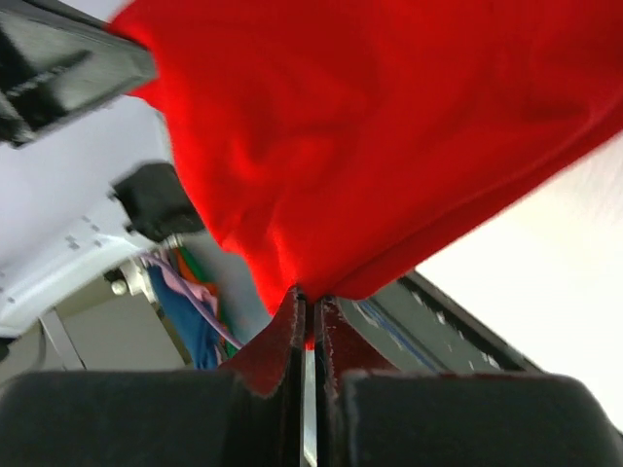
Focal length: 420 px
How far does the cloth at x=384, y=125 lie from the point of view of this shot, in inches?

7.1 inches

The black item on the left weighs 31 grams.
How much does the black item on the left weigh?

31 grams

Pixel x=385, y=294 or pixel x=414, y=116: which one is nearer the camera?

pixel x=414, y=116

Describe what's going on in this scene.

A gripper at the bottom of the view is pinching a large piece of red fabric, and part of another gripper-like device is near the fabric at the top left. In the background there is a pile of colourful fabric and a black item on the left, with a bright white surface on the right.

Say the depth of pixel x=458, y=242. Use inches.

12.0 inches

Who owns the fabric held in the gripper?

I can't tell who owns it from the photo.

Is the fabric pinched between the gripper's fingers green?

No, it's red.

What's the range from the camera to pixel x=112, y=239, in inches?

18.2 inches

